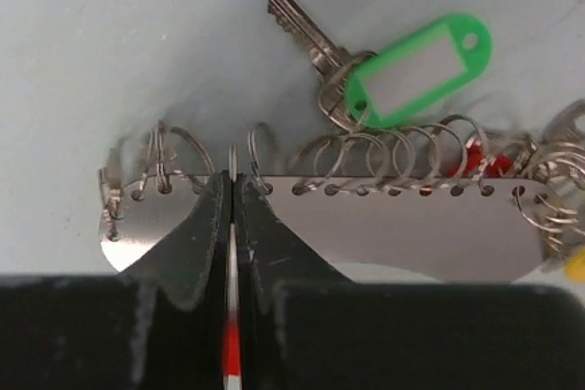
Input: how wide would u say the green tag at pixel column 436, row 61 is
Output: Approximately 23 mm.
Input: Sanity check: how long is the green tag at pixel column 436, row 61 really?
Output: Approximately 49 mm.
